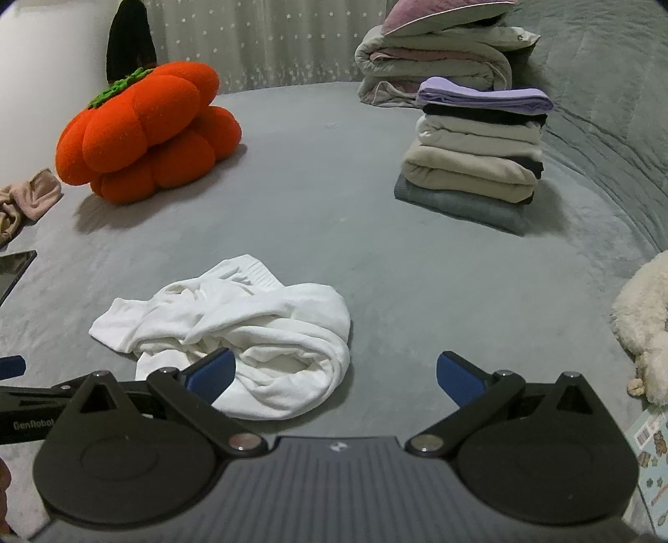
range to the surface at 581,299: 28.5 cm
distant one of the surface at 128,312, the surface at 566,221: the surface at 566,221
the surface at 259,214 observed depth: 43.8 cm
